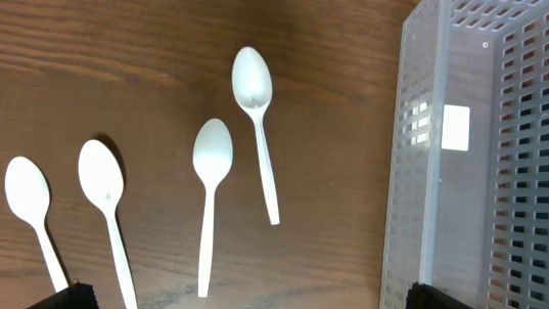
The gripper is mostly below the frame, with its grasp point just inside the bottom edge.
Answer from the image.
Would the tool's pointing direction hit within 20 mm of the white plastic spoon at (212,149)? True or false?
false
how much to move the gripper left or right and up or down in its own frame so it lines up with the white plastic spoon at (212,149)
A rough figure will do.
left: 3 cm, down: 4 cm
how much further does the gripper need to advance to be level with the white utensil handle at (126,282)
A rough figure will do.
approximately 17 cm
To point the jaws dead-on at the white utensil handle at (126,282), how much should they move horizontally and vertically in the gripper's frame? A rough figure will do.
left: 11 cm, down: 15 cm
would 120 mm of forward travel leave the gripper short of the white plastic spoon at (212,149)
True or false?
true
